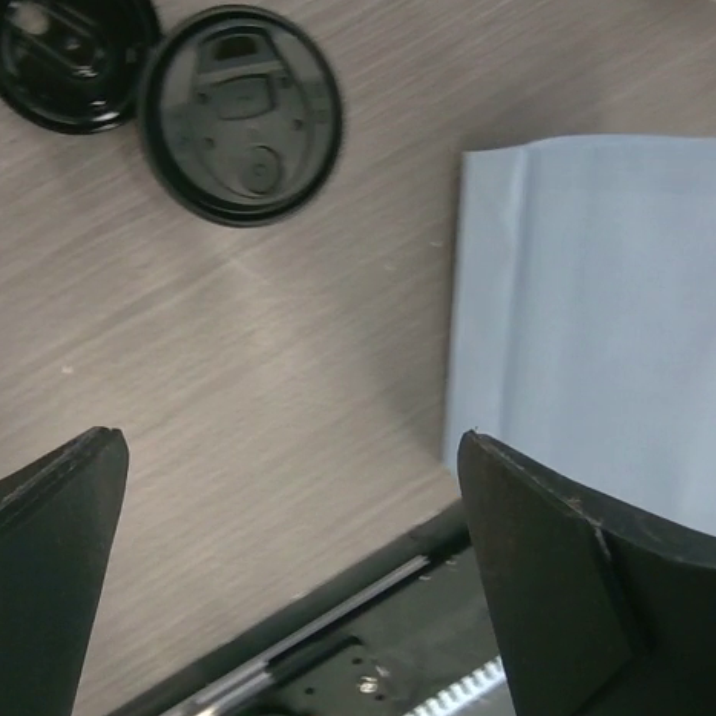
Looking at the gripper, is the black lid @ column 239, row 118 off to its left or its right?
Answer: That's left.
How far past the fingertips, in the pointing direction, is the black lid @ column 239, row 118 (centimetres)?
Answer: That'd be 15.3 centimetres.
